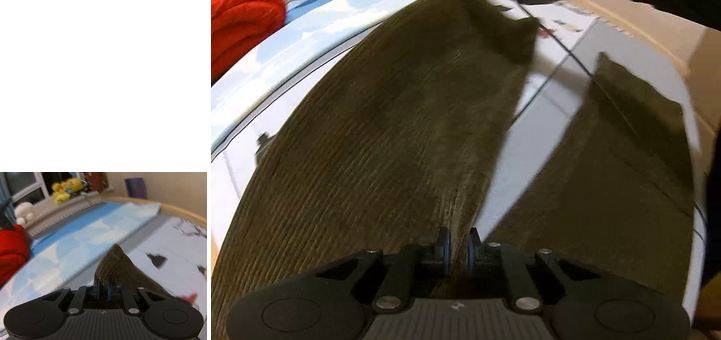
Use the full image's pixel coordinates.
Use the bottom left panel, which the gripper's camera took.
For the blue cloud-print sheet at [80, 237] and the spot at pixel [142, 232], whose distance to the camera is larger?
That would be the blue cloud-print sheet at [80, 237].
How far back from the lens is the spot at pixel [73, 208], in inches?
Looks like 35.5in.
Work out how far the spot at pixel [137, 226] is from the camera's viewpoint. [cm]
Approximately 44.1cm.
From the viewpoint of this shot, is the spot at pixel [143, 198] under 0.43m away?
no
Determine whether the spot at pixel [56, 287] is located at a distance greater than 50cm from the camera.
no
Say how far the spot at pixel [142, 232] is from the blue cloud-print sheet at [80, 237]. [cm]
roughly 29.5cm
